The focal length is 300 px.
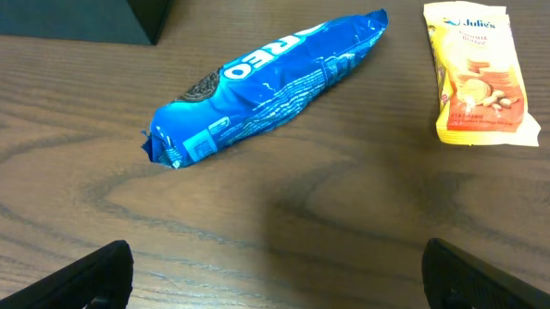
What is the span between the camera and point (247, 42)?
0.254 meters

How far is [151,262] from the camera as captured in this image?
190 millimetres

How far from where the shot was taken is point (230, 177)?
0.685 feet

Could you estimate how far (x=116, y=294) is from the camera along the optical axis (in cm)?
8.9

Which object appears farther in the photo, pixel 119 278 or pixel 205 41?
pixel 205 41

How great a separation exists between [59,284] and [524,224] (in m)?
0.238

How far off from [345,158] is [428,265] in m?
0.122

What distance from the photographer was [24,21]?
0.244m

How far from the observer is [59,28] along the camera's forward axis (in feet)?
0.806

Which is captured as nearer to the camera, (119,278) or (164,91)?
(119,278)

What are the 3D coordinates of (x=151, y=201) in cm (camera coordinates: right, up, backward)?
(-8.5, -3.2, -20.5)

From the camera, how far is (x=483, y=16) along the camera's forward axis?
0.758 ft

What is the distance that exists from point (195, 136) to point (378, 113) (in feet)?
0.433

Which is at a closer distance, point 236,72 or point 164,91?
point 236,72

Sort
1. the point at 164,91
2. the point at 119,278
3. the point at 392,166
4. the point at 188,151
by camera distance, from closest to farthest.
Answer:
the point at 119,278 < the point at 188,151 < the point at 392,166 < the point at 164,91

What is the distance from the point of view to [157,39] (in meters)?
0.260

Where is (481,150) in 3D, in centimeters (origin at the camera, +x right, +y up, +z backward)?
(14.3, 0.3, -20.7)

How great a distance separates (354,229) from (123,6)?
0.220 m

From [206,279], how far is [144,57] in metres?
0.186

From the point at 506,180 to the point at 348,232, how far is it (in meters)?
0.112

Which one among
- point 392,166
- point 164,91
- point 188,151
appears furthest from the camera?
point 164,91

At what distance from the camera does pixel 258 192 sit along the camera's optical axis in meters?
0.204

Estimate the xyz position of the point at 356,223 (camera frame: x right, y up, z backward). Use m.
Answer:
(0.052, -0.044, -0.193)
